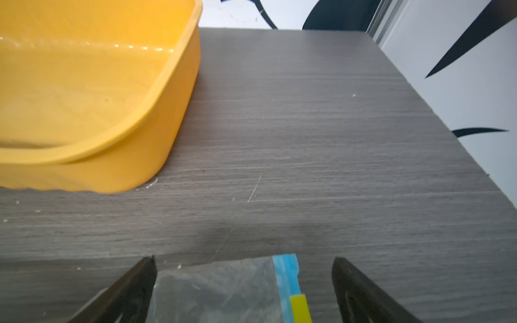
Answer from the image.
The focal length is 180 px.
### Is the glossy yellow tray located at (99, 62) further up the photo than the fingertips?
yes

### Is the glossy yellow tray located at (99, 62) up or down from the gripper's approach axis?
up

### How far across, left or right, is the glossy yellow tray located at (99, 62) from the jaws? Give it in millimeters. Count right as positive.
-195

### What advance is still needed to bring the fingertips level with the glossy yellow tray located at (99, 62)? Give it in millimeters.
200

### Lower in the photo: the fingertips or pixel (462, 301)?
pixel (462, 301)

